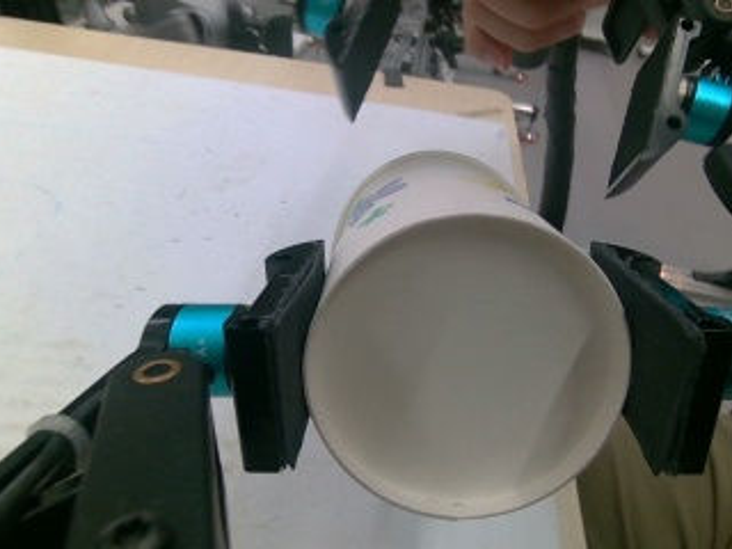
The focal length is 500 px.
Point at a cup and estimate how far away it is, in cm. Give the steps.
Location: (467, 353)
Edges: (344, 465), (557, 233)
Apparent size = √((557 - 344)² + (465 - 233)²) = 315 px
True size ≈ 5.2 cm
Depth = focal length × true size / apparent size = 500 × 5.2 / 315 = 8.3 cm
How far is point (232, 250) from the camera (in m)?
0.308
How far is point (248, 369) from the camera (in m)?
0.074
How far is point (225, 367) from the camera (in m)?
0.077
